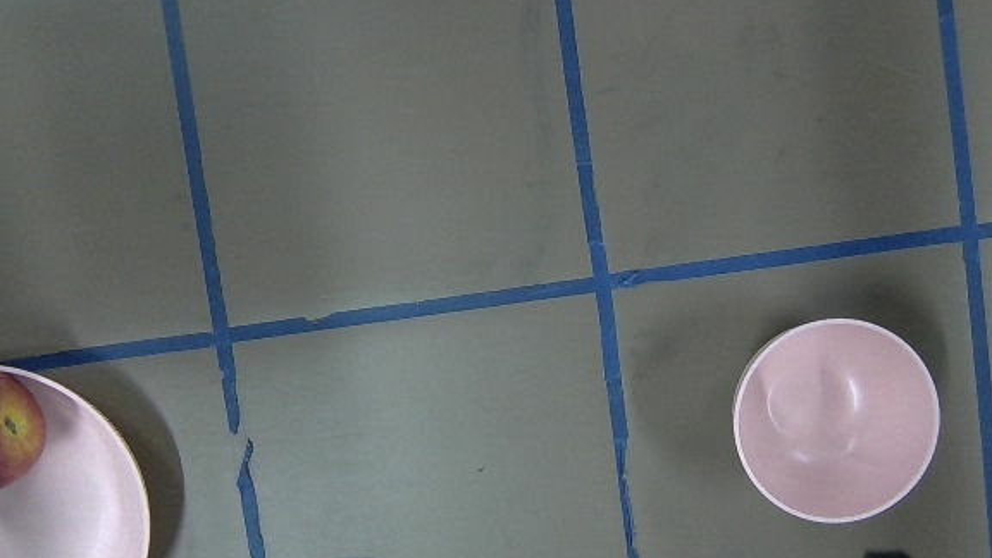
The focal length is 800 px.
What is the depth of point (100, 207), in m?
0.499
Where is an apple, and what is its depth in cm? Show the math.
Pixel: (21, 414)
Opposite edges: (23, 384), (23, 474)
Span in pixels = 474 - 384 = 90 px
Physical span ≈ 5.4 cm
Distance from the camera = focal length × physical span / span in pixels = 800 × 5.4 / 90 = 48.0 cm
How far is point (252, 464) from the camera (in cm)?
51.3
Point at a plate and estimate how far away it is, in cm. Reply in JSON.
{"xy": [74, 517], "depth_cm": 51.0}
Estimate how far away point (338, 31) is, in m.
0.492
